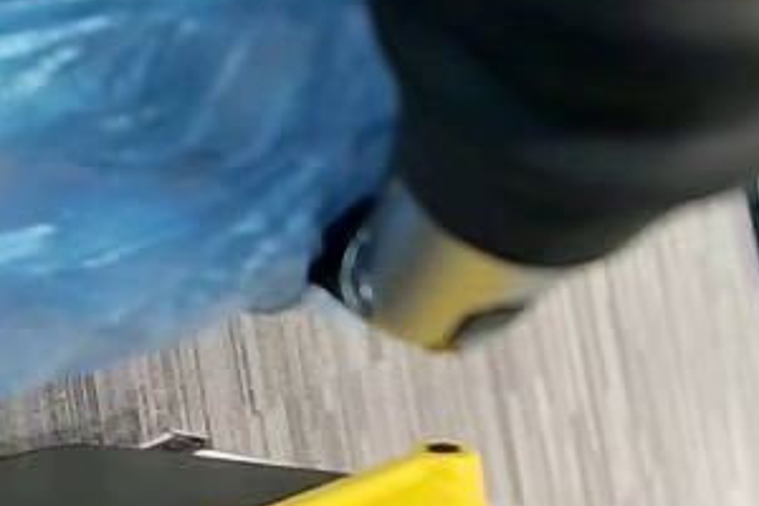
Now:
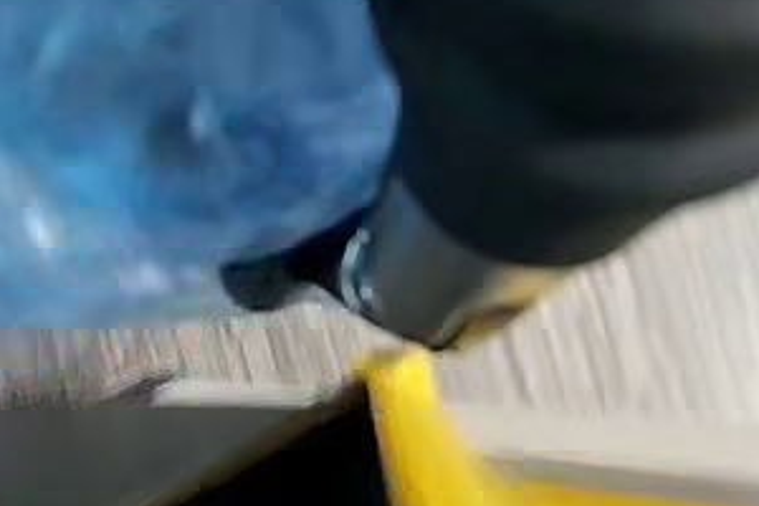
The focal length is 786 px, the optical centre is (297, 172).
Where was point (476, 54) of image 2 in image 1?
on the gripper
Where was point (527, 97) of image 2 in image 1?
on the gripper
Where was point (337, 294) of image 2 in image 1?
on the gripper
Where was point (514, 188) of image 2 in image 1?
on the gripper
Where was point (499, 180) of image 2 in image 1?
on the gripper
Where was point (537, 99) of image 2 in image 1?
on the gripper
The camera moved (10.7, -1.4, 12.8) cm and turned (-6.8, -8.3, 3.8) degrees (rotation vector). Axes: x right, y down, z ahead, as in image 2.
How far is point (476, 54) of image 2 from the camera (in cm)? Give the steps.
Same point in image 1: it moves with the camera, so can't triangulate
Estimated depth ≈ 7.0 cm
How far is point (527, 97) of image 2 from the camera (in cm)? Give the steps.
Same point in image 1: it moves with the camera, so can't triangulate
Estimated depth ≈ 7.0 cm
